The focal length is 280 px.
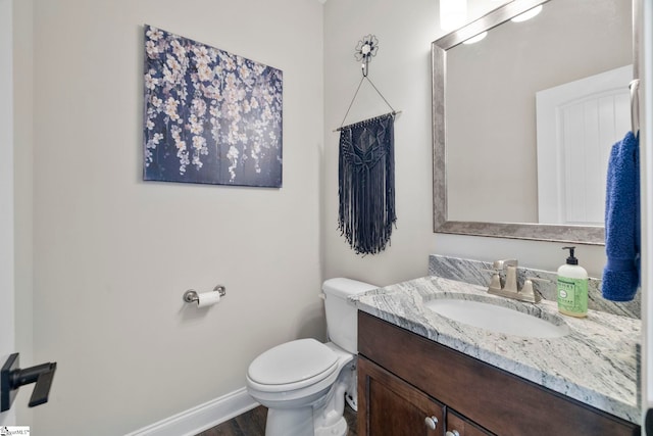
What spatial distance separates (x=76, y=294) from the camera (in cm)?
121

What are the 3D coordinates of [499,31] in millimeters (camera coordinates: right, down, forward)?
(693, -749, 1120)

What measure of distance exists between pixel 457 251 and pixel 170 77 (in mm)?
1613

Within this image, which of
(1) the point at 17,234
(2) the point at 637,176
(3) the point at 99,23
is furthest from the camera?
(3) the point at 99,23

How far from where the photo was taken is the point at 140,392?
135cm

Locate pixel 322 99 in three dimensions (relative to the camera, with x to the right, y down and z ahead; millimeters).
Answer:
(-26, -857, 2023)

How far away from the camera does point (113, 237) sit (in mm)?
1289

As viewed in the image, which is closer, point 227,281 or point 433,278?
point 433,278

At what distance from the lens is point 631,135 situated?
0.55 meters

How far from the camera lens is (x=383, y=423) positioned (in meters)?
0.91

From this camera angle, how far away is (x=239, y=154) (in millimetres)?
1612

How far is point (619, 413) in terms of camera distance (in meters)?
0.46

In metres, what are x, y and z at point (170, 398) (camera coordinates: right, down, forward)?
(-0.80, 0.93, 1.43)

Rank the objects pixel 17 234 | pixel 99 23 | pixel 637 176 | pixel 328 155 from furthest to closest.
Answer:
pixel 328 155 → pixel 99 23 → pixel 17 234 → pixel 637 176

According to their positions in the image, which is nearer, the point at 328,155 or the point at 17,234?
the point at 17,234

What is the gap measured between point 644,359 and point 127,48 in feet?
6.29

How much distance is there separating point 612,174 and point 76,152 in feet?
5.91

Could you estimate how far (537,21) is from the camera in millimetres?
1021

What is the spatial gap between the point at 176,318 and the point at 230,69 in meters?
1.37

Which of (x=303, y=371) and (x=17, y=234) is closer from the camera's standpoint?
(x=17, y=234)

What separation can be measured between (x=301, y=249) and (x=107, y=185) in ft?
3.64

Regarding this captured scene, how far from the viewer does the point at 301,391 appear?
1.19 m

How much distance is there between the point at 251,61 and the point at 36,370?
5.48 ft
